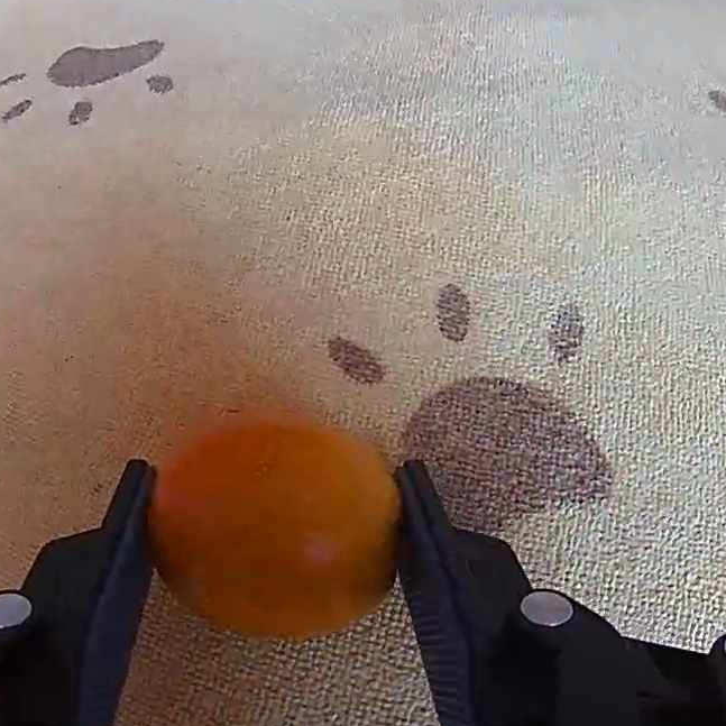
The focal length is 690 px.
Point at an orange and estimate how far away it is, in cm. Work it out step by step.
Position in the image: (274, 516)
Edges: (148, 523), (396, 531)
Apparent size = √((396 - 148)² + (531 - 523)²) = 248 px
Physical size ≈ 3.8 cm
Depth = focal length · physical size / apparent size = 690 · 3.8 / 248 = 10.6 cm
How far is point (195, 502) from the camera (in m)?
0.101
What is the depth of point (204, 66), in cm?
21.7
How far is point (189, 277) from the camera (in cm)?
16.7
